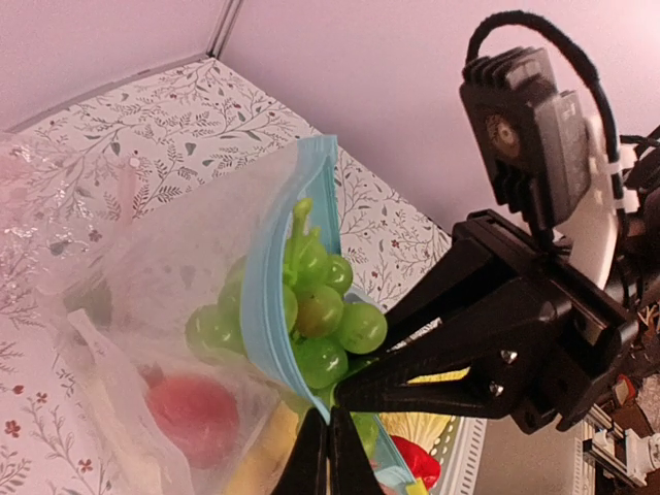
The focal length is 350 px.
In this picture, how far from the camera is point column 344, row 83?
Roughly 27.2 inches from the viewpoint.
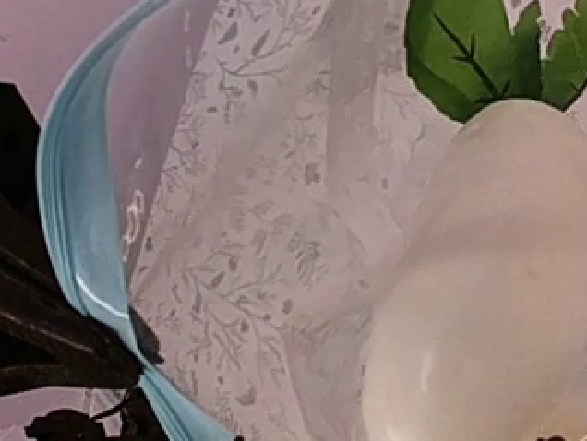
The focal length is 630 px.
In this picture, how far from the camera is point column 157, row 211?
Roughly 27.0 inches from the viewpoint.
